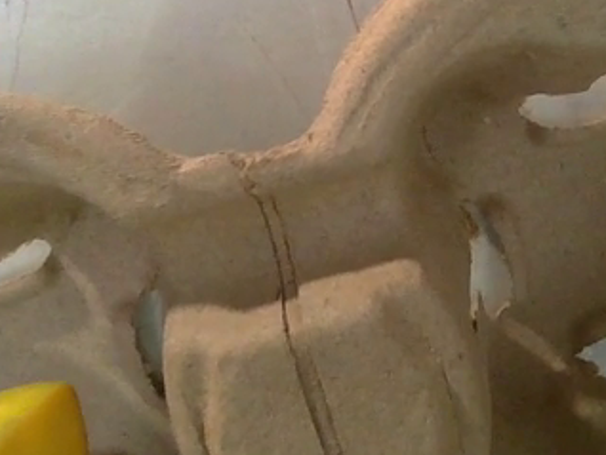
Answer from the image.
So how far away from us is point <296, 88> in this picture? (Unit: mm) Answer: From where the picture was taken, point <296, 88> is about 126 mm away.
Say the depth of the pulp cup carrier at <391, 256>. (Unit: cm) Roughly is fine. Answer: The camera sees the pulp cup carrier at <391, 256> at a depth of 9 cm.
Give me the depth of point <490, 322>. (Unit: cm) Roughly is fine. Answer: Relative to the camera, point <490, 322> sits at a depth of 14 cm.
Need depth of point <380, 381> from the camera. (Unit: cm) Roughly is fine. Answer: From where the picture was taken, point <380, 381> is about 9 cm away.
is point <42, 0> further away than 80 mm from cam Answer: Yes.
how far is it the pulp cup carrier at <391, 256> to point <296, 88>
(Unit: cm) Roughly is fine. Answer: Measured point to point, the pulp cup carrier at <391, 256> and point <296, 88> are 4 cm apart.
